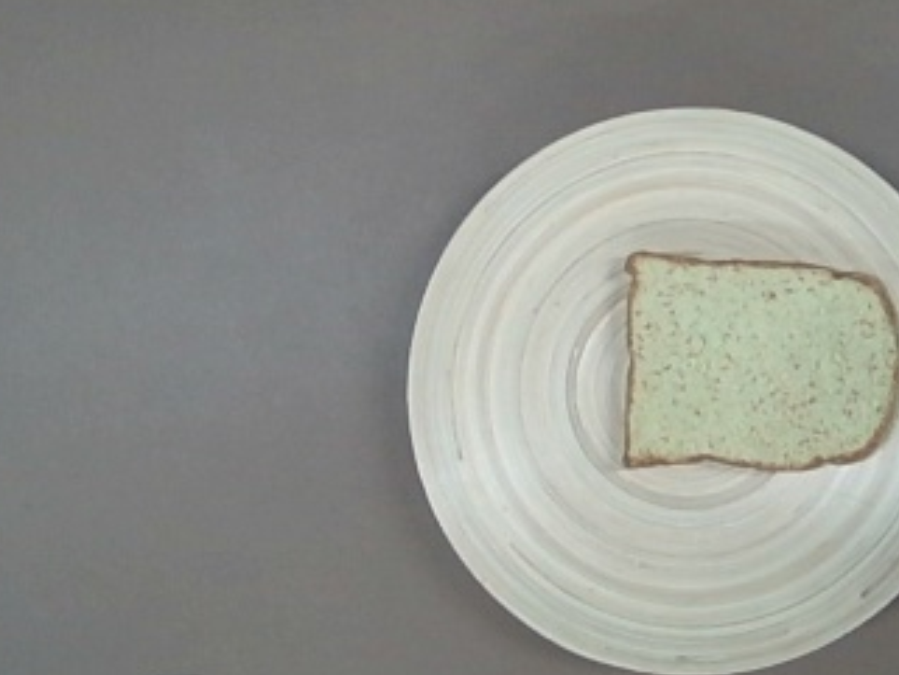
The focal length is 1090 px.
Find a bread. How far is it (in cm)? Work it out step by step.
Location: (763, 365)
Edges: (761, 469), (765, 261)
Size in pixels = √((765 - 761)² + (469 - 261)²) = 208 px
Real size ≈ 11.1 cm
Distance from the camera = focal length × real size / size in pixels = 1090 × 11.1 / 208 = 58.2 cm
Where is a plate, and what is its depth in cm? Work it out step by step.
Location: (687, 569)
Edges: (694, 110), (694, 673)
Size in pixels = 673 - 110 = 563 px
Real size ≈ 30.2 cm
Distance from the camera = focal length × real size / size in pixels = 1090 × 30.2 / 563 = 58.5 cm
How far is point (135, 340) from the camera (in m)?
0.63
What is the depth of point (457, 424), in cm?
59.6
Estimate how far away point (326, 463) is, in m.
0.63
